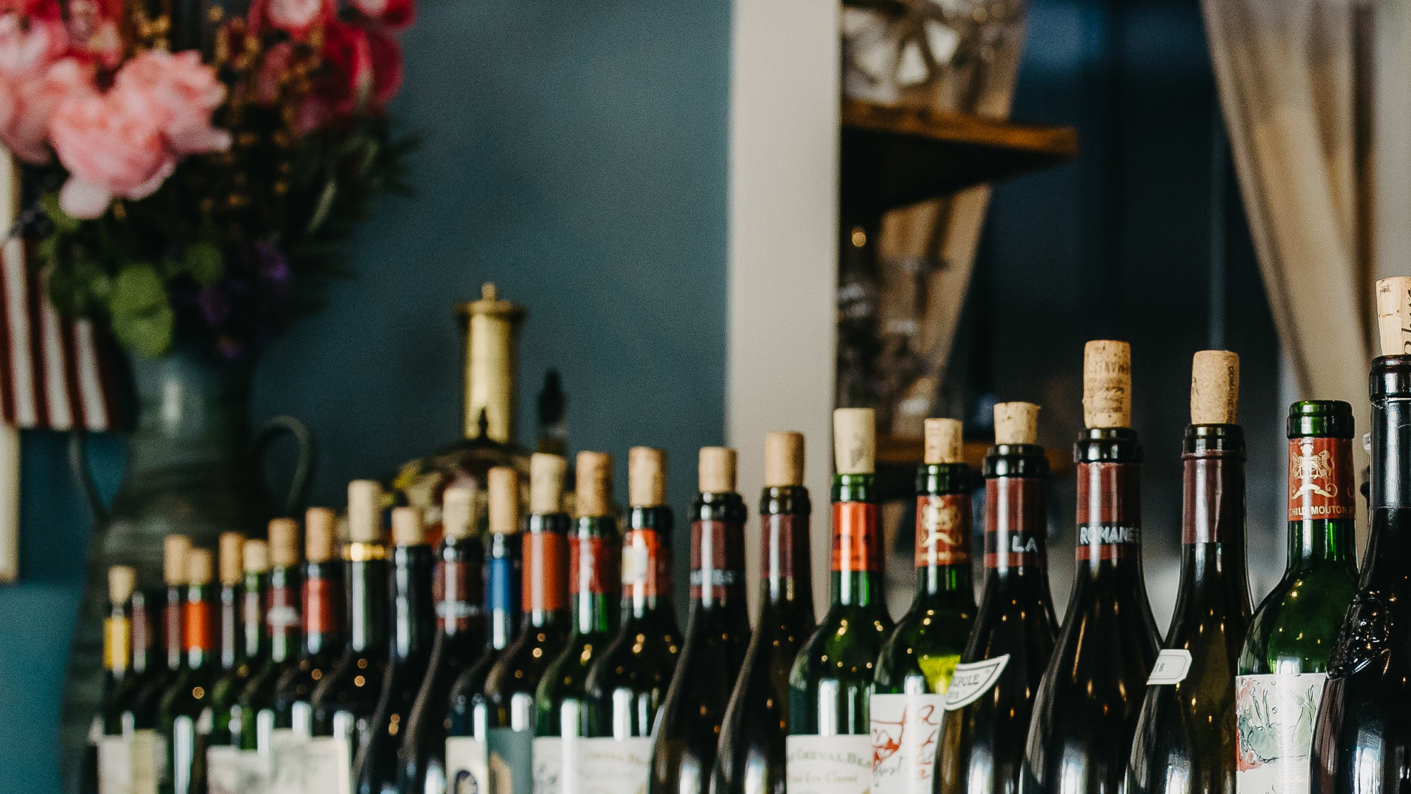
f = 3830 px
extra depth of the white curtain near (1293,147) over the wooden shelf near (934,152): 0.7 meters.
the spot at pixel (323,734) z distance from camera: 2.5 meters.
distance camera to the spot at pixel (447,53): 3.1 meters.
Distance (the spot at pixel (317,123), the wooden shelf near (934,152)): 0.7 meters.
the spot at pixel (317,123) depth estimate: 2.8 meters.
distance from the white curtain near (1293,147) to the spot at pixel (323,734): 1.8 meters.
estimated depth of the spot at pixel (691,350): 3.3 meters.
